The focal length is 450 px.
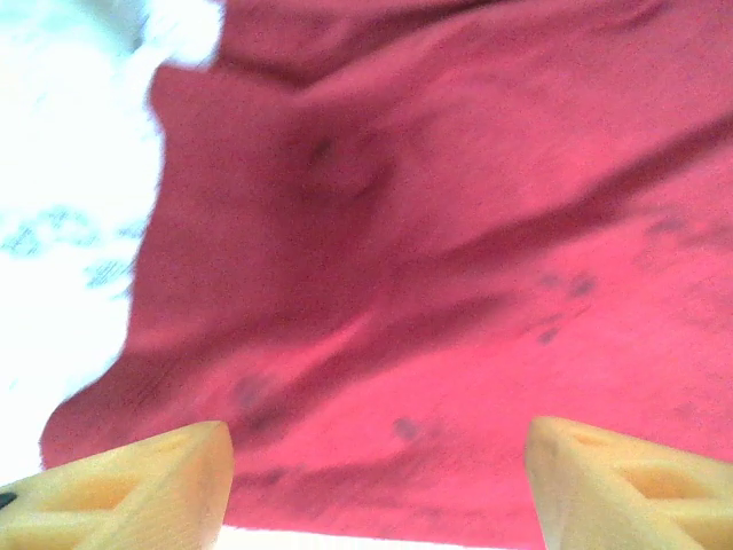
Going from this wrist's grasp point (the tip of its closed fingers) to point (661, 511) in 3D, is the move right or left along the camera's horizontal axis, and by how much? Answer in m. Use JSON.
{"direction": "right", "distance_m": 0.036}

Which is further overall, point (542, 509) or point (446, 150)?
point (446, 150)

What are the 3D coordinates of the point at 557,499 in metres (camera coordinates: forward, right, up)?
(0.079, 0.034, -0.040)

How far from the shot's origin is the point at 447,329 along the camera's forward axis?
0.174m

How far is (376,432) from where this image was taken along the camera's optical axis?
0.172m

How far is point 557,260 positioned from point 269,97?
5.10 inches

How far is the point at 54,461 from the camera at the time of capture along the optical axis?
0.541 feet

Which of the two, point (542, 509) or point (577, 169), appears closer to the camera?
point (542, 509)

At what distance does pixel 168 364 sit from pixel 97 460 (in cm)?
9.9

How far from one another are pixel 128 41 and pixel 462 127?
132 millimetres

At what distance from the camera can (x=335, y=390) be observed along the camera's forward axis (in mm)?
171

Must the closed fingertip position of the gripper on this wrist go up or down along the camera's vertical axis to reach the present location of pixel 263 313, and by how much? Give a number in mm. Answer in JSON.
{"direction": "up", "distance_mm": 20}

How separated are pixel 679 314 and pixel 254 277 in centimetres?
17.1

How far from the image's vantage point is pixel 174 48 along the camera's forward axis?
0.555 feet

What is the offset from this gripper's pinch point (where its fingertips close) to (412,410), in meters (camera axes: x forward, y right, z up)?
(0.079, 0.015, -0.018)

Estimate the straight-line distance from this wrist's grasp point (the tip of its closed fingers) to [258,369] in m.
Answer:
0.088

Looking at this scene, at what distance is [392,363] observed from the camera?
0.173 metres

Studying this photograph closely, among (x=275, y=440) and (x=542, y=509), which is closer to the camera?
(x=542, y=509)

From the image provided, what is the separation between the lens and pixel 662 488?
7.2 centimetres

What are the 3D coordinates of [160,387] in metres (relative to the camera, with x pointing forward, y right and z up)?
(0.167, -0.079, -0.042)

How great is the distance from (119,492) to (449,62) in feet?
0.571

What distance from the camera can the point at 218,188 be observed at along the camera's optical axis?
0.557 feet

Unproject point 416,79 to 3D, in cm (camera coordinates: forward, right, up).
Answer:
(17.5, 1.8, 7.7)

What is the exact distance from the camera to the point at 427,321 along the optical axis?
6.83 inches

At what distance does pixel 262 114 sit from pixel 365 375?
108 mm
